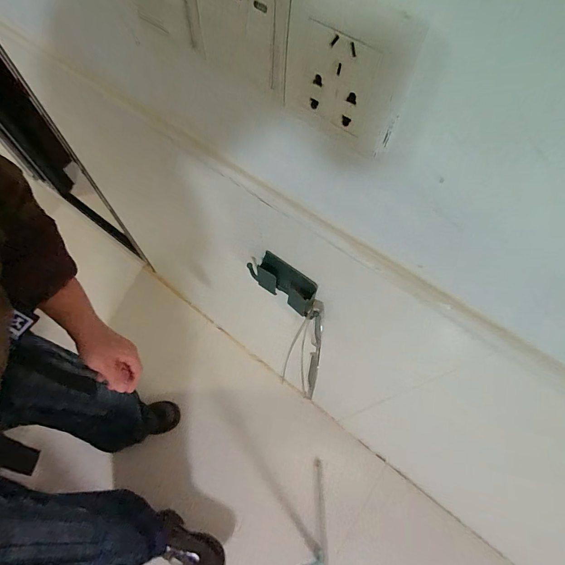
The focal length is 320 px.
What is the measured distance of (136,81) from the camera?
38.3cm

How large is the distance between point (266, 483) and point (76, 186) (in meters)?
1.397

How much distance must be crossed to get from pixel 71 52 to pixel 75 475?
1.019m

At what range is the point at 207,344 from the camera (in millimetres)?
1182

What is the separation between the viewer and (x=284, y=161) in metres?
0.328

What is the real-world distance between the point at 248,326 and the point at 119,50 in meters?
0.939

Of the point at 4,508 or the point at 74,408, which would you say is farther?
the point at 74,408

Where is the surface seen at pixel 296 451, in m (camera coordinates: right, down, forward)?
(0.046, 0.548, 1.046)

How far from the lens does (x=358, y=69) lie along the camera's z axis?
0.202 metres

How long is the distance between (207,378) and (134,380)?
659 millimetres

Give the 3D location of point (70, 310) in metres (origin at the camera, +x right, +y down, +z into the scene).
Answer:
(-0.266, 0.035, 0.404)

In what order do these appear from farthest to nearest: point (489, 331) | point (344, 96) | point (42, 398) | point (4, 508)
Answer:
point (42, 398) → point (4, 508) → point (489, 331) → point (344, 96)

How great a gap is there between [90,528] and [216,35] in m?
0.810

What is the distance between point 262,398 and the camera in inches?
43.24

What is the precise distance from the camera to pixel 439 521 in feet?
3.152

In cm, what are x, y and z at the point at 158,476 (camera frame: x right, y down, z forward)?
(-37.8, 59.0, 97.8)

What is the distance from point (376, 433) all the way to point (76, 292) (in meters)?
1.001

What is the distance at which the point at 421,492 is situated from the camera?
1005 millimetres

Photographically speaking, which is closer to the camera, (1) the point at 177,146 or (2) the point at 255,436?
(1) the point at 177,146

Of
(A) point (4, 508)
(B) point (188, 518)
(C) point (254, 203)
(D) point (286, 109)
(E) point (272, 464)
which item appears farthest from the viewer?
(E) point (272, 464)

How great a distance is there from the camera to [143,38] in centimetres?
31.6

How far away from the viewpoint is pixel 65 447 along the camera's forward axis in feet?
3.045

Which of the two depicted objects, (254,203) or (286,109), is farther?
(254,203)
